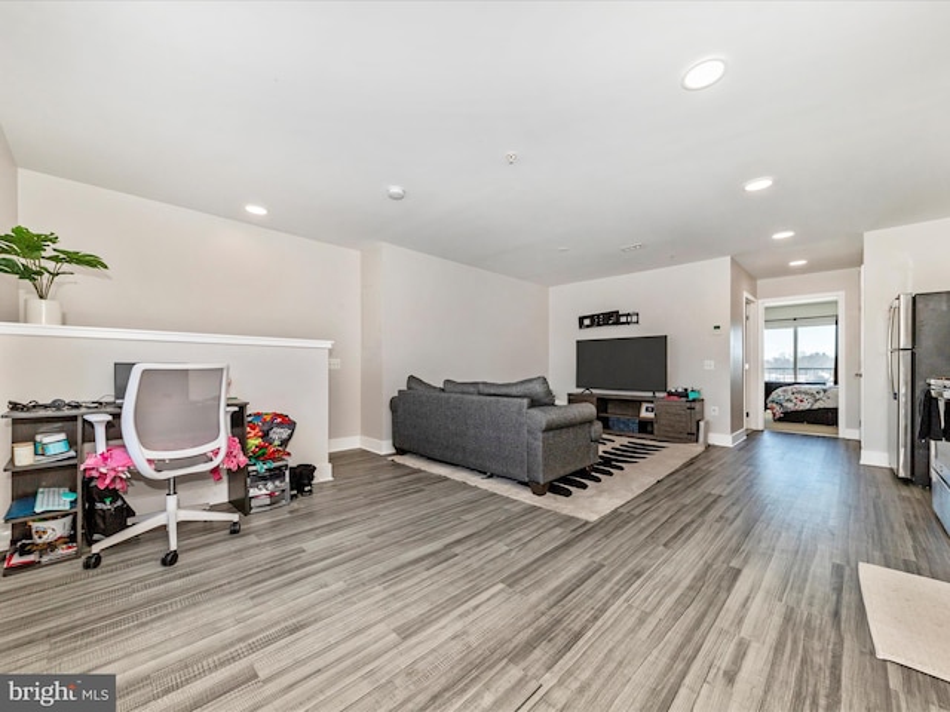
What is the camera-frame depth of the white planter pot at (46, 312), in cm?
245.7
